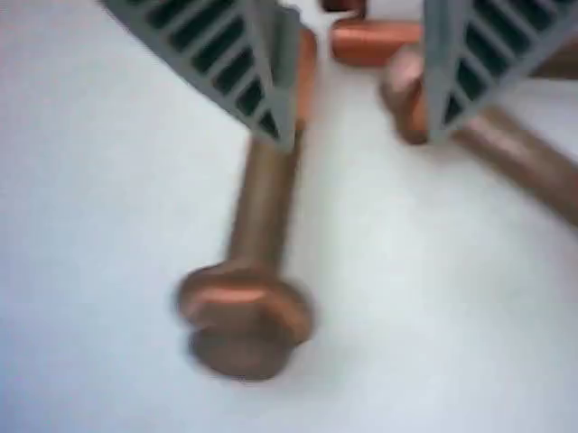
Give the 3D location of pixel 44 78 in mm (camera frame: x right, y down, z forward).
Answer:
(-76, -43, 134)

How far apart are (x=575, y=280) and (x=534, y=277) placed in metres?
0.021

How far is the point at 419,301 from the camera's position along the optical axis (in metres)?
0.195

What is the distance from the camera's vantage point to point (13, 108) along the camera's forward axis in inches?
5.32

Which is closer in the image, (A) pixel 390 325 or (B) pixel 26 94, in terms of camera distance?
(B) pixel 26 94

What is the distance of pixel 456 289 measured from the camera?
193 mm

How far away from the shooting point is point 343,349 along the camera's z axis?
0.197 m

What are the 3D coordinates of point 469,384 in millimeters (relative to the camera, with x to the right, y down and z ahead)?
(87, 79, 189)

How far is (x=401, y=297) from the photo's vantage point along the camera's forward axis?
0.196 meters

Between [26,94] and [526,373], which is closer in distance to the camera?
[26,94]

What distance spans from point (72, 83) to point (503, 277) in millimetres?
195

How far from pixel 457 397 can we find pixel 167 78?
18.4 cm

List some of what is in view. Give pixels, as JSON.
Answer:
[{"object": "copper bolt", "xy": [257, 262]}]

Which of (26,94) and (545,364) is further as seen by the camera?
(545,364)

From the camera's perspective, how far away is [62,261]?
174 millimetres

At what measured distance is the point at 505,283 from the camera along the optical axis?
0.192m

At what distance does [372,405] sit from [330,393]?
0.067 feet

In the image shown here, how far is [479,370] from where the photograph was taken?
18.8 centimetres
